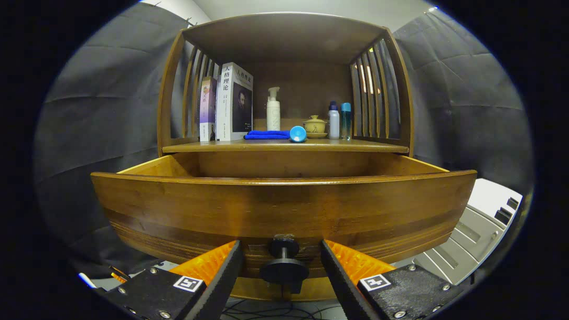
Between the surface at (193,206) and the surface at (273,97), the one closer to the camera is the surface at (193,206).
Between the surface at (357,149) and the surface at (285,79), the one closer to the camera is the surface at (357,149).
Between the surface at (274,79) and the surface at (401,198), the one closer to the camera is the surface at (401,198).
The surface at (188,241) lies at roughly 14cm from the camera.
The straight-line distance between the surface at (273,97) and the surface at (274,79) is 15cm.
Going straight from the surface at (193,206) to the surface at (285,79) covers 65cm.
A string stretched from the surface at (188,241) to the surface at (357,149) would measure 31cm.
